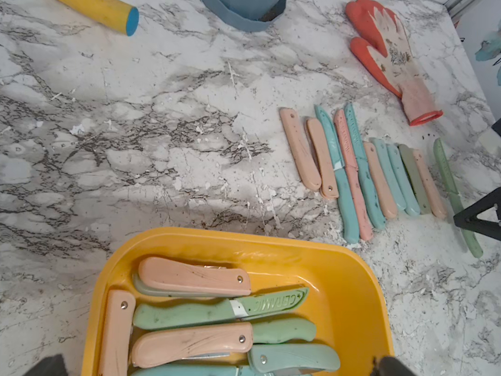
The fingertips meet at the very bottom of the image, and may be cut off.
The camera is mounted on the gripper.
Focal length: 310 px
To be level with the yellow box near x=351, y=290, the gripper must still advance 153 mm.
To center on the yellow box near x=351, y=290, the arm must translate right.
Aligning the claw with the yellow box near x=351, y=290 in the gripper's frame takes 126 mm to the right and 114 mm down.
